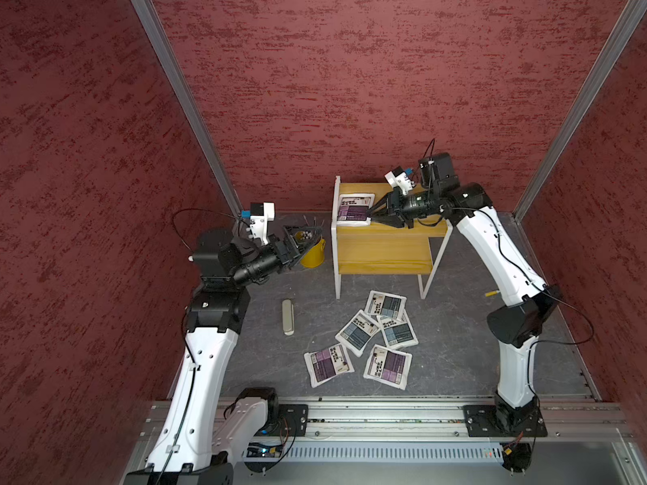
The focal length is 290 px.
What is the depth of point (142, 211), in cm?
73.0
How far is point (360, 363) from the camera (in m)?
0.848
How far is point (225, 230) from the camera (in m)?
0.493
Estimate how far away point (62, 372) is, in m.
0.543
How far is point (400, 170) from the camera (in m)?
0.722
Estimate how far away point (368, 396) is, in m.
0.800
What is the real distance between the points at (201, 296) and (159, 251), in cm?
43.0
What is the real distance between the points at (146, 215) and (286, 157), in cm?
47.9
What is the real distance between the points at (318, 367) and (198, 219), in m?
0.621
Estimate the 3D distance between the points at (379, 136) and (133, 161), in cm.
69.0
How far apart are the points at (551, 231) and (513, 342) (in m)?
0.700
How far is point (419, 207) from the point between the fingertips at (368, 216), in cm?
14.0
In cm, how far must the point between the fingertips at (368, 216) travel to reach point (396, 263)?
21.1
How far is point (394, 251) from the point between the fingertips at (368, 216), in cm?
21.9
